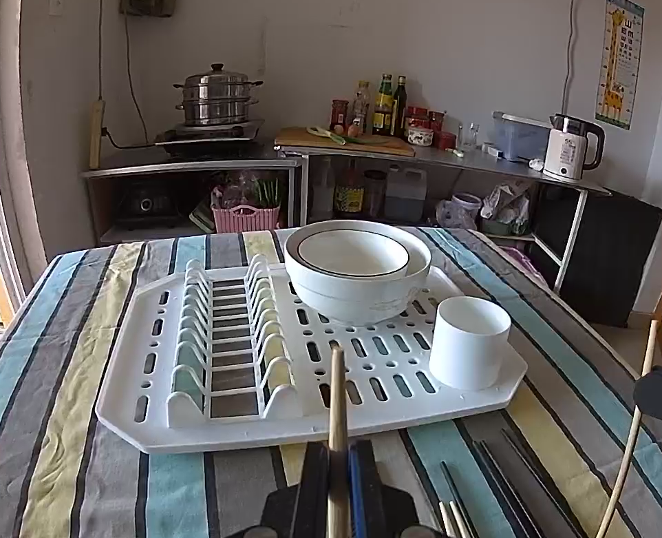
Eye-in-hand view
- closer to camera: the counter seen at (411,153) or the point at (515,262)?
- The point at (515,262) is closest.
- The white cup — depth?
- 13.2 inches from the camera.
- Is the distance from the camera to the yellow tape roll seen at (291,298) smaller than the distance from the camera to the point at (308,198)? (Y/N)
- I can't spot any yellow tape roll.
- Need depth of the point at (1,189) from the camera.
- Roughly 36.0 inches.
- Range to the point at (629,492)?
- Estimated at 10.1 inches.
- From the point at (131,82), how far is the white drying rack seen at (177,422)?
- Around 67.2 inches, point to point.
